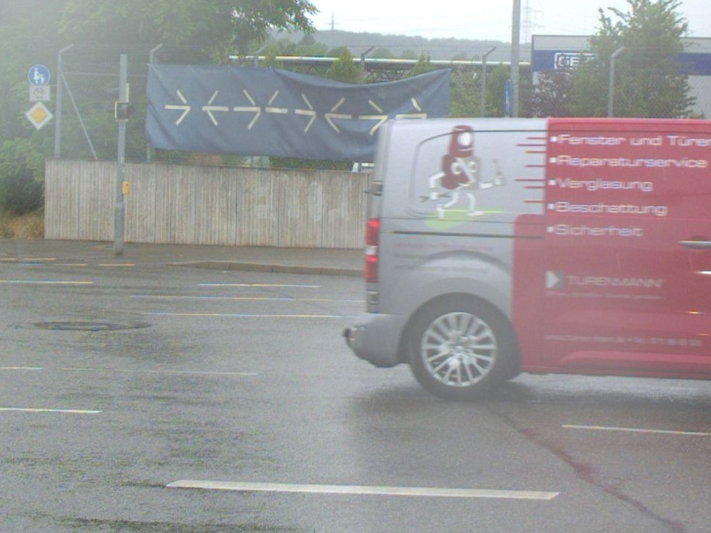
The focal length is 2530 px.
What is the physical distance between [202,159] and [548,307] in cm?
3373

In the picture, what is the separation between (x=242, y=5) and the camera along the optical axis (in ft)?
163

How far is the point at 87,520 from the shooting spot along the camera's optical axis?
10.7 metres

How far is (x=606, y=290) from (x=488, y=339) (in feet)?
2.67

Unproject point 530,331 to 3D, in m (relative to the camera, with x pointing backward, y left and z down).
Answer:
(-16.07, -1.11, 0.41)

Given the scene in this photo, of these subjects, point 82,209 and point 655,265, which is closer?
point 655,265

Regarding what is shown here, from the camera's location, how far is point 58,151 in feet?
161

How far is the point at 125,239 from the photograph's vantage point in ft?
150

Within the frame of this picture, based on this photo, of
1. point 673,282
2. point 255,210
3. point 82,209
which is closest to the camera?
point 673,282

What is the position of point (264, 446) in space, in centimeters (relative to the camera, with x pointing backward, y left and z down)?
(-1363, 49, 96)

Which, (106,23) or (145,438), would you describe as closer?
(145,438)

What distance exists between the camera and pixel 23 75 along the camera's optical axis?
2150 inches

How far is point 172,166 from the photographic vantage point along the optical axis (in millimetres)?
45041

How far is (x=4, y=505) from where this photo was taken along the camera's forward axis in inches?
438

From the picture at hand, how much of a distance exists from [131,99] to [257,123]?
279 inches

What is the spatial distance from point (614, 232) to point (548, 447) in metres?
2.62

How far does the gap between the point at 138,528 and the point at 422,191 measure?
239 inches

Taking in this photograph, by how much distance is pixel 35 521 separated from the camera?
10.6 m

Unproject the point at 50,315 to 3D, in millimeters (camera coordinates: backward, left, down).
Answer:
(-25270, 3055, 482)

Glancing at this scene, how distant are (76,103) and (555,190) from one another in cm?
3199

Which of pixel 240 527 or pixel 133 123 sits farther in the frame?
pixel 133 123

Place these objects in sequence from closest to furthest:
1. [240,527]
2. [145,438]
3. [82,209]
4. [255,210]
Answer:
[240,527]
[145,438]
[255,210]
[82,209]

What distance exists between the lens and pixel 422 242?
16.2m
